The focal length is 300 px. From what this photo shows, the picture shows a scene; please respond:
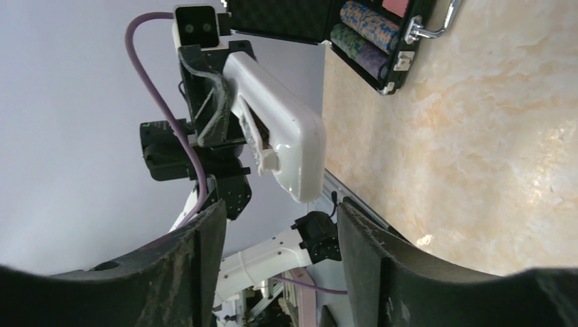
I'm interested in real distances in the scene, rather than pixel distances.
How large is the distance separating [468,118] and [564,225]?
0.147 meters

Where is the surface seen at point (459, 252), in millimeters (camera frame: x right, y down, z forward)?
(231, 118, 397)

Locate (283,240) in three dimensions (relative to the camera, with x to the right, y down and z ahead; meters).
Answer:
(-0.010, 0.135, 0.533)

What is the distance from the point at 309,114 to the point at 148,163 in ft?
0.832

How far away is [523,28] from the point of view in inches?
11.45

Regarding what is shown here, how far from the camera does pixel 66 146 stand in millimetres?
633

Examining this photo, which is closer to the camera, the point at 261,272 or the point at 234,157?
the point at 234,157

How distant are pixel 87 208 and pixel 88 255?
0.454ft

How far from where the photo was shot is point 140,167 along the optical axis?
0.702 metres

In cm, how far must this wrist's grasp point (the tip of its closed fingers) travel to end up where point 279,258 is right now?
39.3

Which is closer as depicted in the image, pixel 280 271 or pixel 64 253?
pixel 280 271

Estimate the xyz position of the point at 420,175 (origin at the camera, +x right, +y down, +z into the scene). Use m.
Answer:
(0.201, 0.015, 0.451)

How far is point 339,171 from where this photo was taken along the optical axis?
2.281ft

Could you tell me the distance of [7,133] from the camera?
1.937 feet

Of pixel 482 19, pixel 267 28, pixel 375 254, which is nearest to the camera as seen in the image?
pixel 375 254

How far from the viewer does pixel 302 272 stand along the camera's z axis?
92.7 cm

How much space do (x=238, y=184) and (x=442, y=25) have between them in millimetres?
331

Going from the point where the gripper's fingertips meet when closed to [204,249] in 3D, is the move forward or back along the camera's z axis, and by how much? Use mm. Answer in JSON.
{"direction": "back", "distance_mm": 46}

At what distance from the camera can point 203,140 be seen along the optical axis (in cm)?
25.1

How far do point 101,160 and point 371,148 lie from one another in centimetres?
59.4

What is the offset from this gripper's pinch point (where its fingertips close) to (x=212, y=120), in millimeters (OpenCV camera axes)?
(-54, -54, 75)

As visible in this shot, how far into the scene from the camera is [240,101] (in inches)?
7.42

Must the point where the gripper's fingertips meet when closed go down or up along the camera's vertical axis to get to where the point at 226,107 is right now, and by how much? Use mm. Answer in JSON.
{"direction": "up", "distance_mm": 62}

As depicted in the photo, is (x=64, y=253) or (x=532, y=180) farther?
(x=64, y=253)

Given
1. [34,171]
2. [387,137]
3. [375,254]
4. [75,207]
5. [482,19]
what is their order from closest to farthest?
[375,254], [482,19], [387,137], [34,171], [75,207]

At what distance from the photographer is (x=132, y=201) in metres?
0.728

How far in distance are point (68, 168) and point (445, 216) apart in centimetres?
75.5
